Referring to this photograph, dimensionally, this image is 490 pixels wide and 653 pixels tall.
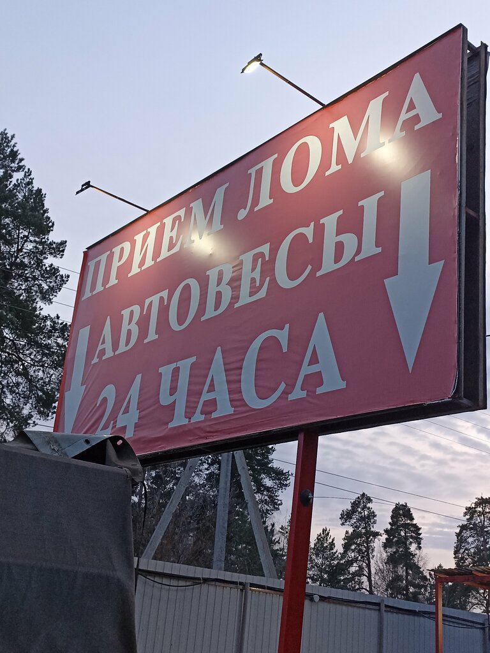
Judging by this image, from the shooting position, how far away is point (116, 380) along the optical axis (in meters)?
8.22

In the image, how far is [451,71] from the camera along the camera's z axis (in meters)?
5.60

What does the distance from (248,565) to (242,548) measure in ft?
2.23

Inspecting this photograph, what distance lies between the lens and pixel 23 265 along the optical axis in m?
23.0

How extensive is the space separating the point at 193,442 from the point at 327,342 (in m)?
1.78

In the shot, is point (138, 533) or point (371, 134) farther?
point (138, 533)

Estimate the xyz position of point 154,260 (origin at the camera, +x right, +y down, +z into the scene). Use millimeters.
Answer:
(-1056, -767, 8539)

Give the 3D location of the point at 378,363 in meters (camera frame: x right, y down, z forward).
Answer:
(0.94, 0.26, 5.18)

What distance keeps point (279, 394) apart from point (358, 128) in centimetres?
237

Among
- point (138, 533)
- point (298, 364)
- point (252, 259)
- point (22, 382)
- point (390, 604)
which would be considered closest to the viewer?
point (298, 364)

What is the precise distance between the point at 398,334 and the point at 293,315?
4.05ft

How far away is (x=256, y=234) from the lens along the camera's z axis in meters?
6.99

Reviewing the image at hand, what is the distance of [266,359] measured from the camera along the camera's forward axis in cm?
623

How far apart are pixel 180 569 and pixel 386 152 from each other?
20.3 feet

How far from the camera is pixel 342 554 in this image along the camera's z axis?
41.4 metres

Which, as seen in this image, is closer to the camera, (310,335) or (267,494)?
(310,335)

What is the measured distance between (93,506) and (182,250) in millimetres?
5775

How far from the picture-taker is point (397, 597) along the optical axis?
3934 cm

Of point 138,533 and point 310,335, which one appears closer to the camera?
point 310,335

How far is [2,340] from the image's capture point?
21.3 m

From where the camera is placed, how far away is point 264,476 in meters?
32.0

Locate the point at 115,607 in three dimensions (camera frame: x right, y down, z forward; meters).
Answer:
(-0.42, 0.92, 2.40)

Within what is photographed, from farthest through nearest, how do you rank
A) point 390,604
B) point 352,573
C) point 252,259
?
point 352,573 > point 390,604 > point 252,259
